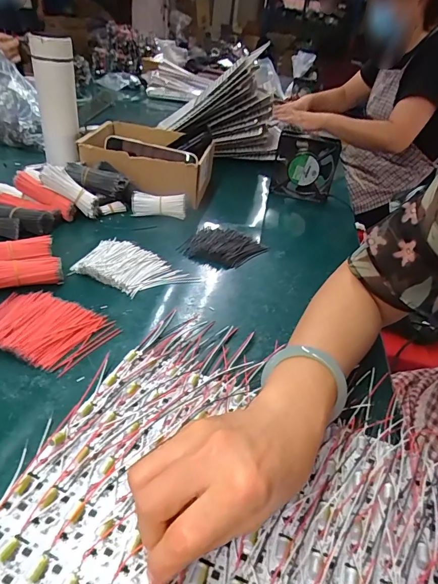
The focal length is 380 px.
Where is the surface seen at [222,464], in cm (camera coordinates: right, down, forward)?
(0.2, 9.4, 20.4)

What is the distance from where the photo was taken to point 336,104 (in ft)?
4.568

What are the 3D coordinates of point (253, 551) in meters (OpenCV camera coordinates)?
(0.023, 0.169, 0.246)

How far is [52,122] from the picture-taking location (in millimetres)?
817

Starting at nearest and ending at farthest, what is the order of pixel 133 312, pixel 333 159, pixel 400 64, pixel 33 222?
1. pixel 133 312
2. pixel 33 222
3. pixel 333 159
4. pixel 400 64

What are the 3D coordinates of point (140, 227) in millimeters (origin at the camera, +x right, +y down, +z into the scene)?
(-126, -104, 606)

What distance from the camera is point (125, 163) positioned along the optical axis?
0.628 m

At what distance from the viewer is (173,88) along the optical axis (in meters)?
1.495

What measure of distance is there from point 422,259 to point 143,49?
1861mm

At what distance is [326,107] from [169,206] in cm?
101.1

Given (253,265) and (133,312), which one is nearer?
(133,312)

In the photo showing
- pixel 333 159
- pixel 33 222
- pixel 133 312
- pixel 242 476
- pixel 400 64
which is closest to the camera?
pixel 242 476

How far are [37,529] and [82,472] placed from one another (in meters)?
0.043

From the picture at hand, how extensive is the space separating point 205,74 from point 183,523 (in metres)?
1.741

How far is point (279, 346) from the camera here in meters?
0.416

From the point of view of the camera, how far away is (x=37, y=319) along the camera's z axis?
1.274ft

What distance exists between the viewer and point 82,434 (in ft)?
0.973

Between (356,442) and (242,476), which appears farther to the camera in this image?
(356,442)

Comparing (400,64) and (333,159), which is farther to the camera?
(400,64)

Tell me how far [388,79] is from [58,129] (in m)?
0.985

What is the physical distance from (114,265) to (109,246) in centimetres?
4.9

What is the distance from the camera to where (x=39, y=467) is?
275 mm

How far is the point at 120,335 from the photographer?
0.402 m
